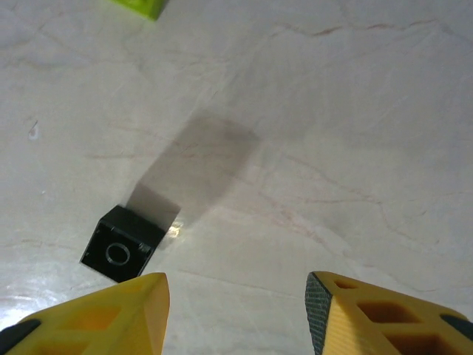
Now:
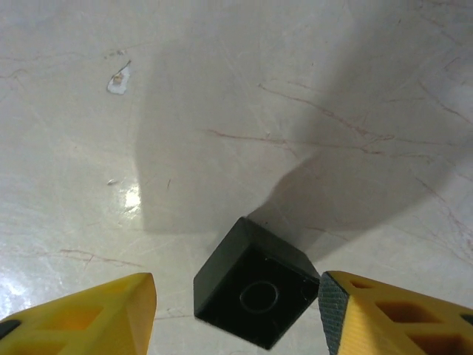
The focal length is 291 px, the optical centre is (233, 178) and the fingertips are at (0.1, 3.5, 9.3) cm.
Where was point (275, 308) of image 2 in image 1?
[128, 262]
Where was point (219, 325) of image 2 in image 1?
[96, 268]
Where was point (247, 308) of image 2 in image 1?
[111, 262]
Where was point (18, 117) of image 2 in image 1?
out of view
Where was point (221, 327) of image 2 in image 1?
[97, 270]
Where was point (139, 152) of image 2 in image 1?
[50, 172]
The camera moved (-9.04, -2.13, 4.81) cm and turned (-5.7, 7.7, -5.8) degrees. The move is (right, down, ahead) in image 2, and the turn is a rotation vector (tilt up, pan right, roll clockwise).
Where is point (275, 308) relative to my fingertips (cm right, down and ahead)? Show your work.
Same point in image 1: (128, 262)
Lens distortion: small
Corrected for the turn = (128, 262) rotated by (5.7, -7.7, 5.8) degrees = (77, 222)
Shift in x = 77 - 275 = -198 px
Pixels from centre = 77 - 233 = -156 px
Depth = (focal length × move right - pixels from centre × move ahead) / shift = (291 × (-9.04) - (-156) × 4.81) / (-198) = (-2630.64 - (-750.36)) / (-198) = -1880.28 / (-198) = 9.5 cm
Right of the camera = (x - centre x) × depth / focal length = (275 - 233) × 9.5 / 291 = 1.4 cm
Down from the camera = (y - centre y) × depth / focal length = (308 - 178) × 9.5 / 291 = 4.2 cm
From the fingertips = (right, down, depth) - fingertips = (1.4, 4.2, 9.5) - (0.1, 3.5, 9.3) = (1.3, 0.7, 0.2) cm
Would closing now pinch that exact spot? yes
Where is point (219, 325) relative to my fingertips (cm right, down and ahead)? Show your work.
Same point in image 1: (96, 268)
Lens distortion: small
Corrected for the turn = (96, 268) rotated by (5.7, -7.7, 5.8) degrees = (41, 226)
Shift in x = 41 - 219 = -178 px
Pixels from centre = 41 - 233 = -192 px
Depth = (focal length × move right - pixels from centre × move ahead) / shift = (291 × (-9.04) - (-192) × 4.81) / (-178) = (-2630.64 - (-923.52)) / (-178) = -1707.12 / (-178) = 9.6 cm
Right of the camera = (x - centre x) × depth / focal length = (219 - 233) × 9.6 / 291 = -0.5 cm
Down from the camera = (y - centre y) × depth / focal length = (325 - 178) × 9.6 / 291 = 4.8 cm
From the fingertips = (right, down, depth) - fingertips = (-0.5, 4.8, 9.6) - (0.1, 3.5, 9.3) = (-0.6, 1.3, 0.3) cm
Would closing now pinch that exact spot? maybe
